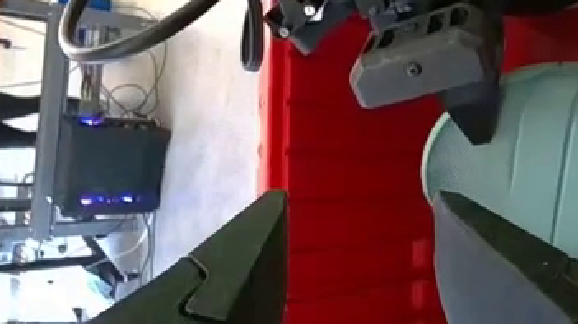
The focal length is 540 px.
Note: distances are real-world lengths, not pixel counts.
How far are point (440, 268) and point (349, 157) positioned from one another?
24.2 cm

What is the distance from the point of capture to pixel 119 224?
3311mm

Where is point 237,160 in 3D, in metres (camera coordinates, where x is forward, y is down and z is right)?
(2.559, -0.011, -0.239)

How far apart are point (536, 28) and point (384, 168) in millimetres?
176

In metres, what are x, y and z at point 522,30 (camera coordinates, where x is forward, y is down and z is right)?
(0.409, -0.105, 0.187)

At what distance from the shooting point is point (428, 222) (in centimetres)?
37.7

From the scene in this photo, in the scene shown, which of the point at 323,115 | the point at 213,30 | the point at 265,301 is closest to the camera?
the point at 265,301

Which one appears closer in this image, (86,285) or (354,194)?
(354,194)

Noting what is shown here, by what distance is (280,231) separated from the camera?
0.293 ft

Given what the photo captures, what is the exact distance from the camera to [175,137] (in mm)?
3059

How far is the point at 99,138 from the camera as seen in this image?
2.897m

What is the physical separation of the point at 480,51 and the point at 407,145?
6.21 inches

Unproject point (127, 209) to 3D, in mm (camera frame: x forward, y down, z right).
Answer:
(3071, 263, -901)

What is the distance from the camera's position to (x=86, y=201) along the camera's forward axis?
294.9 centimetres

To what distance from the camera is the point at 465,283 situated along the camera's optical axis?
8.7cm

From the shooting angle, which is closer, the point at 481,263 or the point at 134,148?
the point at 481,263

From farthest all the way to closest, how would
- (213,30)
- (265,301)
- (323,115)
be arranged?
(213,30), (323,115), (265,301)

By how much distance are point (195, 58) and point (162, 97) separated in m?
0.425

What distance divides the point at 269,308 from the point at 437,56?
0.158 metres

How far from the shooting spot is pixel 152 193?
10.251 ft

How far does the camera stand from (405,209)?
36.4 cm

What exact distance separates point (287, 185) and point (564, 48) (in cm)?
23.9

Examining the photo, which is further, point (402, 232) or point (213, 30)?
point (213, 30)
